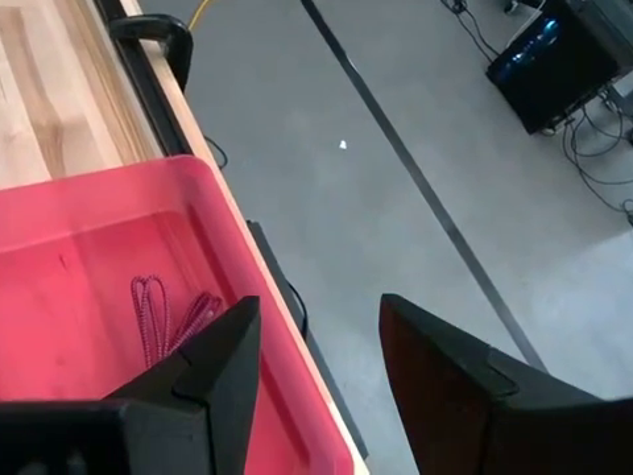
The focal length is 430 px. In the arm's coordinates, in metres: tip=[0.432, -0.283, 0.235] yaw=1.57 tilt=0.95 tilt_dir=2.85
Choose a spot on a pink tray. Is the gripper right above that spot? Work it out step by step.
Pink tray: pixel (29, 255)
Where the gripper would land: (175, 425)
Offset right in the picture ≈ -0.120 m
Offset up in the picture ≈ 0.108 m
Picture right, in the arm's axes = (cos(yaw), sin(yaw)) = (cos(1.57), sin(1.57)) = (0.001, 1.000)
Picture up, in the arm's axes = (-sin(yaw), cos(yaw)) = (-1.000, 0.001)
Move = offset right × picture right + offset up × picture up = -0.120 × (0.001, 1.000) + 0.108 × (-1.000, 0.001) = (-0.108, -0.120) m
Target = tip + move = (0.432, -0.283) + (-0.108, -0.120) = (0.324, -0.403) m
Distance to move = √((-0.108)² + (-0.120)²) = 0.161 m
Lined up (within 0.02 m)? 0.161 ≥ 0.02, so no
